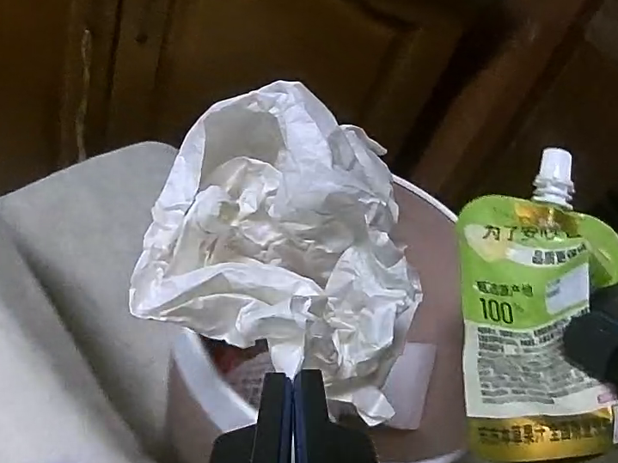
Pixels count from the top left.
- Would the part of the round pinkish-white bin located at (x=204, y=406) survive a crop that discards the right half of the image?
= yes
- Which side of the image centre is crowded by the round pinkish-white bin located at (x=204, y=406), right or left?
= left
